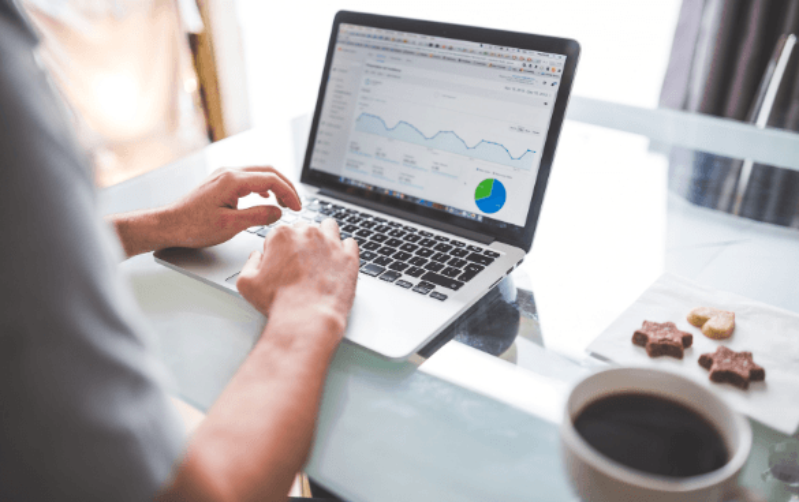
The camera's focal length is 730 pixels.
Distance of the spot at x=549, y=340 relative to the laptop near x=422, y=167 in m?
0.232
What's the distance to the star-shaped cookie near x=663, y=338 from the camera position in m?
0.542
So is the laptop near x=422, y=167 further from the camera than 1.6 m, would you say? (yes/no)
No.
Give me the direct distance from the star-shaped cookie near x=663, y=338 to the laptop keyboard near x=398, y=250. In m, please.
0.247
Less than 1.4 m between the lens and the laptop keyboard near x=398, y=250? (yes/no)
Yes.
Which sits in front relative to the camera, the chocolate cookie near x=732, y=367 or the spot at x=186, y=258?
chocolate cookie near x=732, y=367
